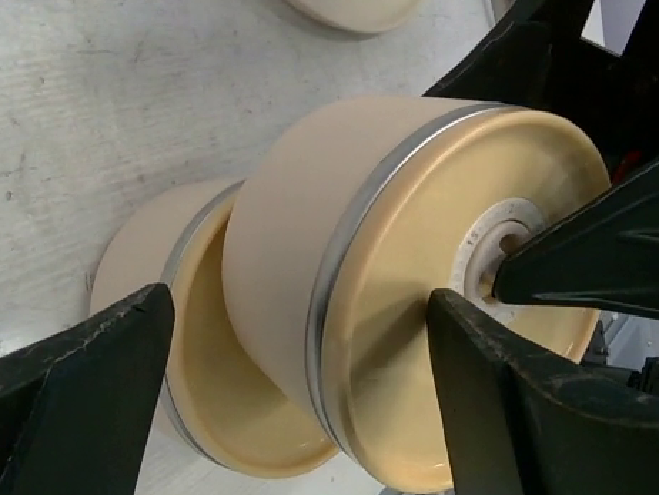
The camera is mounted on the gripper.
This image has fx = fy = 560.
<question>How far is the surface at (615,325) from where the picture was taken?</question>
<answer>Roughly 70.4cm from the viewpoint.</answer>
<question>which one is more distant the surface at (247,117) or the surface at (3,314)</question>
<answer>The surface at (247,117) is deeper.</answer>
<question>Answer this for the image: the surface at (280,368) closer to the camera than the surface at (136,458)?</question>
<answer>No</answer>
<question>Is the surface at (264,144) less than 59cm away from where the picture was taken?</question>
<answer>Yes</answer>
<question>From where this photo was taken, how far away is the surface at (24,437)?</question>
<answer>Somewhere near 7.7cm.</answer>
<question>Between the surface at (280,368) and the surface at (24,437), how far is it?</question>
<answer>About 8.1cm apart.</answer>
